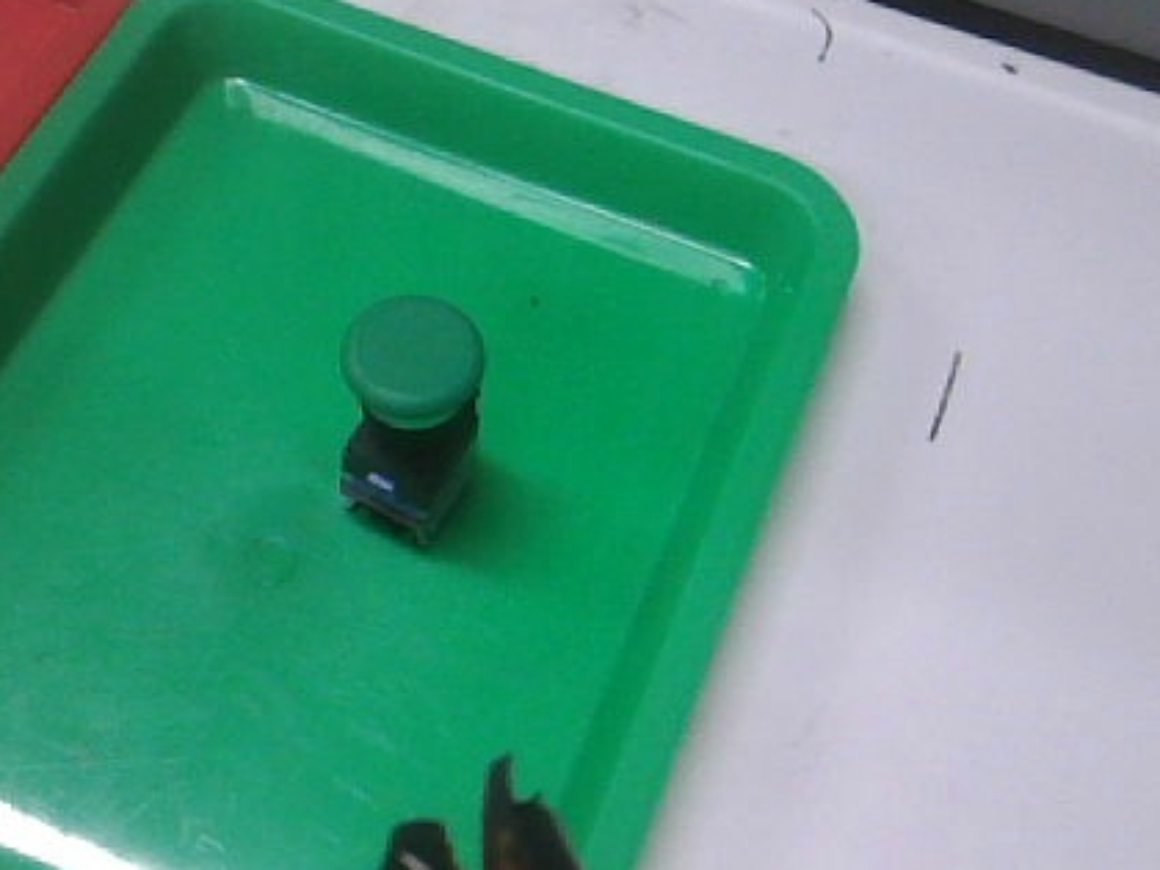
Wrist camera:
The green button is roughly 3.5 centimeters across.
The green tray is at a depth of 38.1 centimeters.
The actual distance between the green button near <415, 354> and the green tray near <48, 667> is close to 13.7 centimeters.
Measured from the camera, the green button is 34.8 centimeters away.
